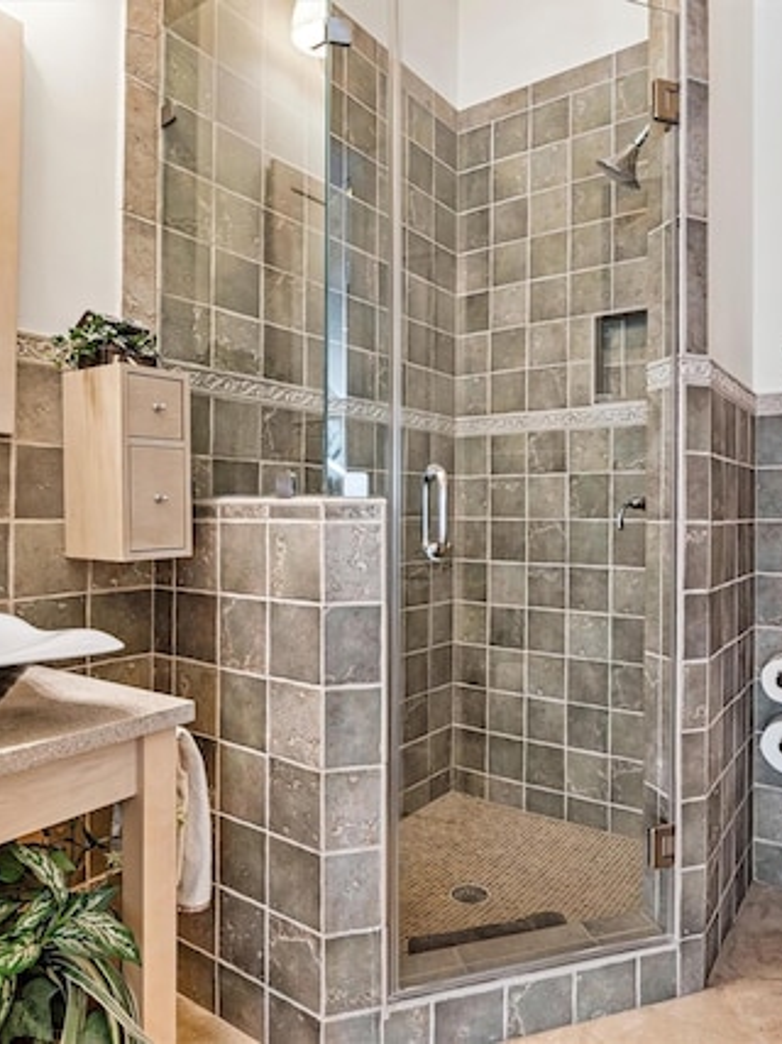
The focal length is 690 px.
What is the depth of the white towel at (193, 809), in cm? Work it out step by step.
Edges: (190, 730), (190, 914)
True size ≈ 34.5 cm
Size in the image = 914 - 730 = 184 px
Depth = focal length × true size / size in the image = 690 × 34.5 / 184 = 129.4 cm
